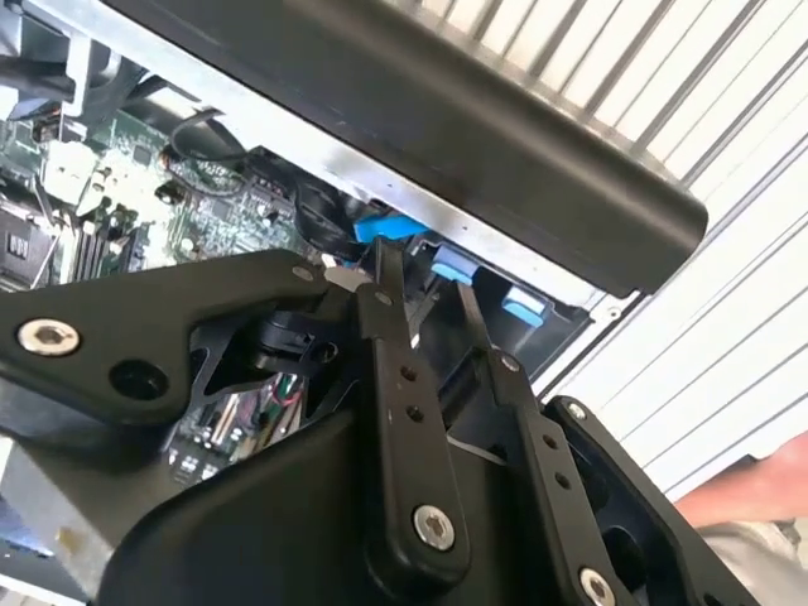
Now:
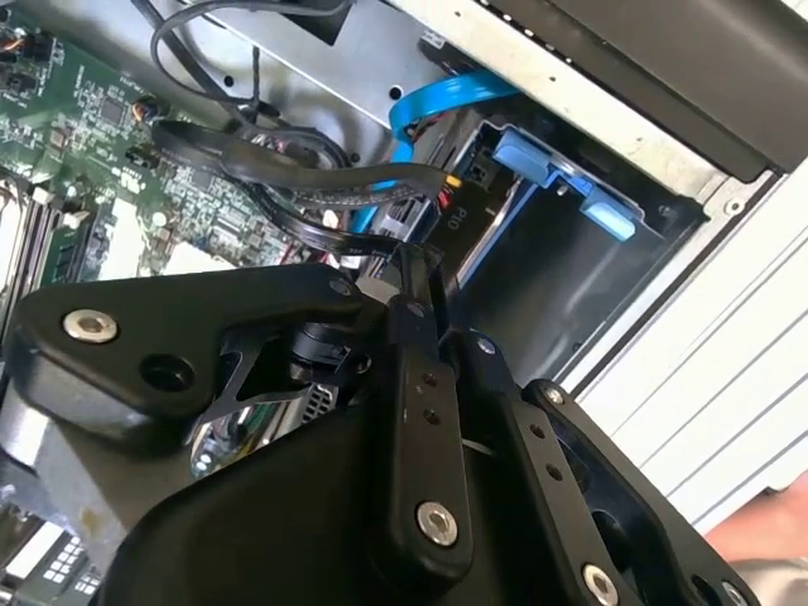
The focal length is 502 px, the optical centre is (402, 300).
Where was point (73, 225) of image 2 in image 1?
[117, 251]
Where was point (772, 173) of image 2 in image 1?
[639, 293]
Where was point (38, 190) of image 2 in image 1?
[86, 223]
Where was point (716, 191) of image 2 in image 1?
[598, 303]
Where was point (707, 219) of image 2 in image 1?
[593, 321]
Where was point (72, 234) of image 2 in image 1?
[117, 258]
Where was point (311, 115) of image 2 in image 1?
hidden
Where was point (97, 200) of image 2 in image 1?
[134, 225]
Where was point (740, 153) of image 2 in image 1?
[613, 279]
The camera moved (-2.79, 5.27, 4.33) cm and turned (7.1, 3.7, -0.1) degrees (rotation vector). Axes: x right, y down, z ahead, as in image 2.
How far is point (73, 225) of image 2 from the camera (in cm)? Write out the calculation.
In image 1: (117, 251)
Lens distortion: small
Corrected for the turn = (117, 251) rotated by (-7.1, -3.7, 0.1) degrees = (74, 312)
Parallax in y = 312 - 225 = 87 px
Pixels from centre = 312 - 300 = 12 px
Depth = (focal length × move down - pixels from centre × move ahead) / parallax = (502 × 5.27 - 12 × 4.33) / 87 = (2645.54 - 51.96) / 87 = 2593.58 / 87 = 29.8 cm
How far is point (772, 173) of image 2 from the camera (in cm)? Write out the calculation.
In image 1: (639, 293)
Lens distortion: small
Corrected for the turn = (639, 293) rotated by (-7.1, -3.7, 0.1) degrees = (602, 355)
Parallax in y = 355 - 173 = 182 px
Pixels from centre = 355 - 300 = 55 px
Depth = (focal length × move down - pixels from centre × move ahead) / parallax = (502 × 5.27 - 55 × 4.33) / 182 = (2645.54 - 238.15) / 182 = 2407.39 / 182 = 13.2 cm
